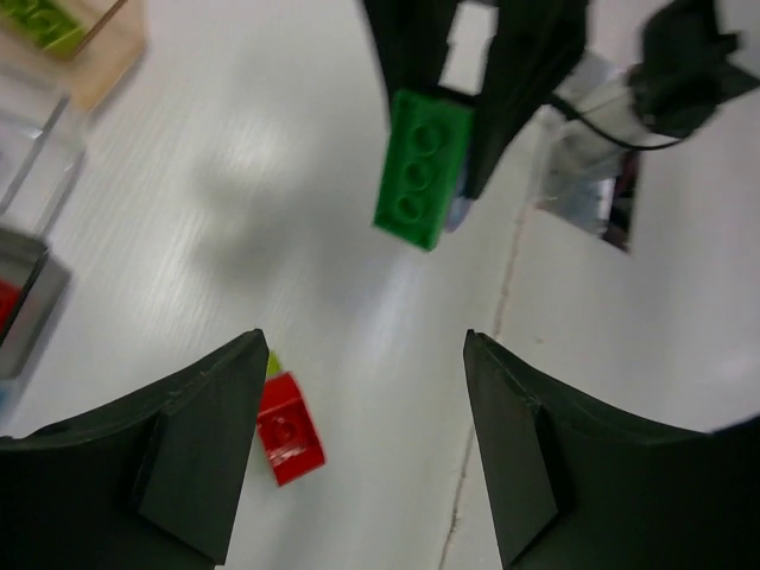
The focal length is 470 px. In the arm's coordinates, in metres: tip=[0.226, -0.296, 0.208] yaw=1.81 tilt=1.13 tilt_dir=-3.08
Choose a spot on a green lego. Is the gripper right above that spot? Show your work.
Green lego: at (431, 130)
Going straight down, the gripper lands at: (287, 369)
Gap right in the image ≈ 0.030 m
Gap up in the image ≈ 0.086 m
Image right, in the arm's axes = (cos(yaw), sin(yaw)) = (cos(1.81), sin(1.81)) = (-0.237, 0.972)
Image up, in the arm's axes = (-sin(yaw), cos(yaw)) = (-0.972, -0.237)
Move = gap right × image right + gap up × image up = 0.030 × (-0.237, 0.972) + 0.086 × (-0.972, -0.237) = (-0.091, 0.009) m
Goal = tip + move = (0.226, -0.296) + (-0.091, 0.009) = (0.135, -0.287) m
Distance to move = √((-0.091)² + 0.009²) = 0.091 m
Lined up (within 0.02 m)? 0.091 ≥ 0.02, so no
